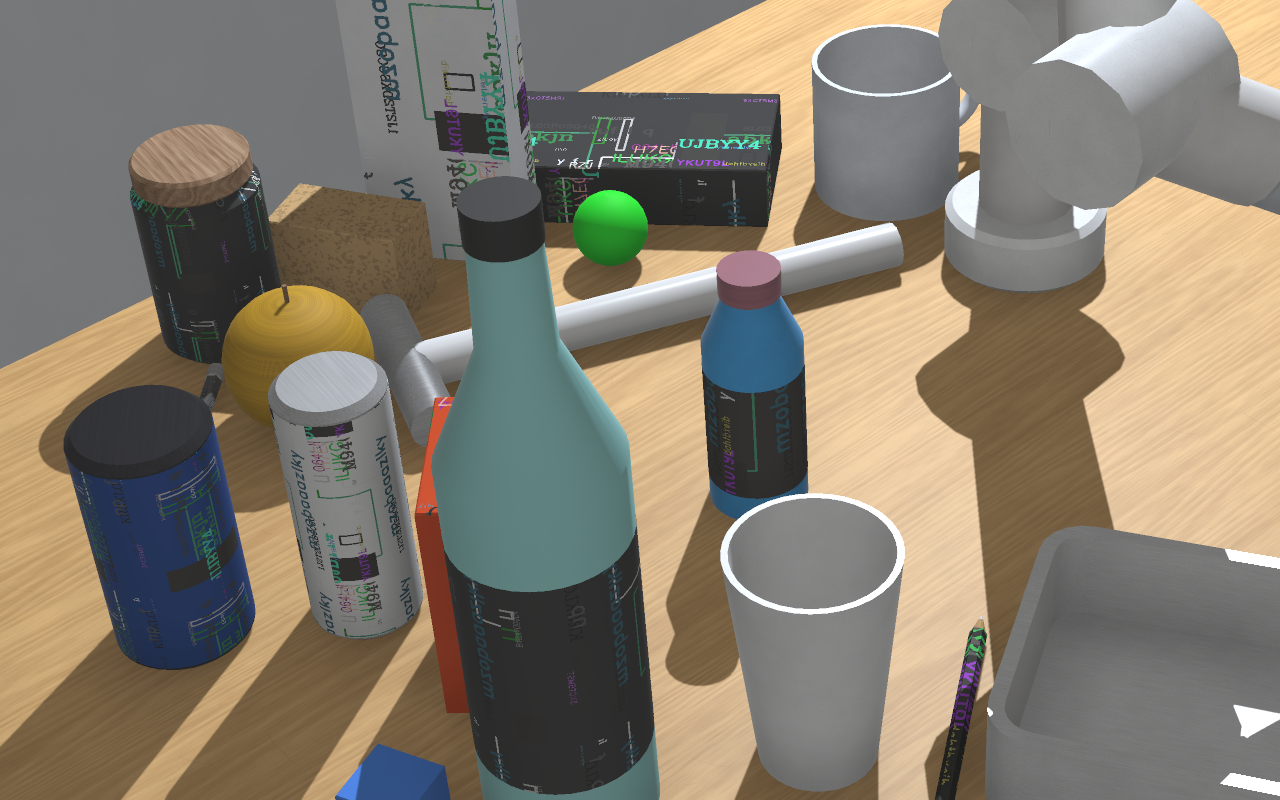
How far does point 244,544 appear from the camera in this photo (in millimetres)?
1141

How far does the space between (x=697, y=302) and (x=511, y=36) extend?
0.582ft

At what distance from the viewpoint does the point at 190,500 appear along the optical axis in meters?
1.017

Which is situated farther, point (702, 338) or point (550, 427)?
point (702, 338)

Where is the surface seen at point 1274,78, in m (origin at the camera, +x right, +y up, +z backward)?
(0.394, 0.200, -1.434)

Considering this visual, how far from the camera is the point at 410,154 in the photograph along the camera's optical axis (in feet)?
4.247

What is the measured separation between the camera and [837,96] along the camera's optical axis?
4.263 feet

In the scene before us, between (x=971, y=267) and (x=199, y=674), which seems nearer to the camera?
(x=199, y=674)

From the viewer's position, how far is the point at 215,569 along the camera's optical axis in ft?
3.431

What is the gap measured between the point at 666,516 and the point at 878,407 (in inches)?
5.34

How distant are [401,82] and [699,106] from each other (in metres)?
0.200

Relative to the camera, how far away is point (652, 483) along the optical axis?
115.8 centimetres

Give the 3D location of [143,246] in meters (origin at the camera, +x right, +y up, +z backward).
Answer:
(-0.265, 0.082, -1.233)

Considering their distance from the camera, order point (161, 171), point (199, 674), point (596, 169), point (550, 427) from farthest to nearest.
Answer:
1. point (596, 169)
2. point (161, 171)
3. point (199, 674)
4. point (550, 427)

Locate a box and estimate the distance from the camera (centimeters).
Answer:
(658, 153), 133.8 centimeters

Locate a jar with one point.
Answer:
[201,233]

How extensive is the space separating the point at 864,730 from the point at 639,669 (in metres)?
0.106

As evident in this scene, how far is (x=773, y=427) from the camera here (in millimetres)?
1094

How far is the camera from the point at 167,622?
3.440ft
